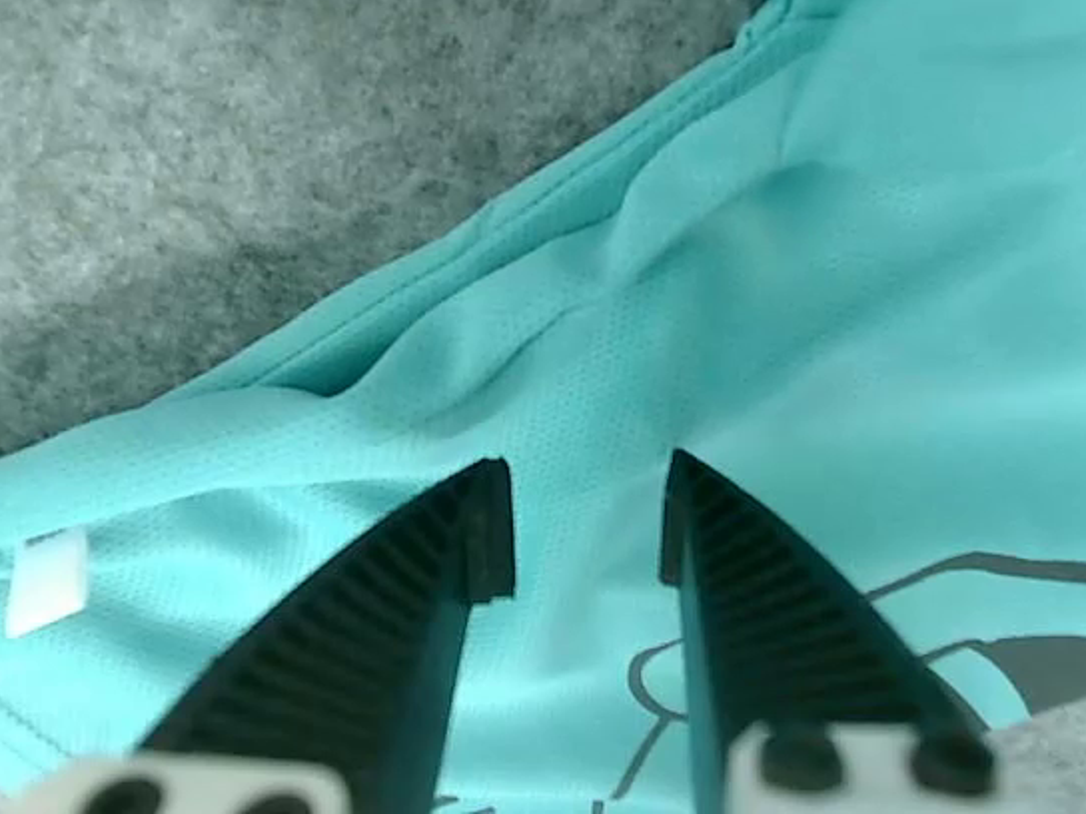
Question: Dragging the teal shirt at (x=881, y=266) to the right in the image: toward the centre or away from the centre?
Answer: away from the centre

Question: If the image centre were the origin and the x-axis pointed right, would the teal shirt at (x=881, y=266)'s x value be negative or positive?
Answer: positive

